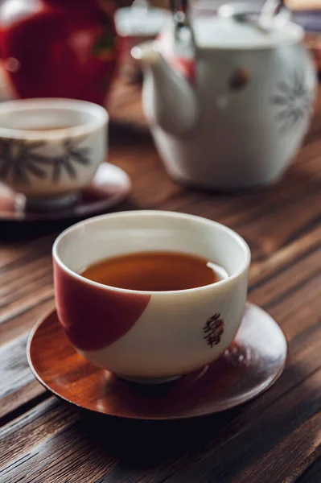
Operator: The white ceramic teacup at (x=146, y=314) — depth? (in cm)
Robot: 39.9 cm
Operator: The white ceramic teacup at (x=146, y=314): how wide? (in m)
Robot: 0.080 m
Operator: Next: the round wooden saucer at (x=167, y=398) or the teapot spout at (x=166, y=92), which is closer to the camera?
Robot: the round wooden saucer
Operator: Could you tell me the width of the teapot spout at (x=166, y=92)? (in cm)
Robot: 3.2 cm
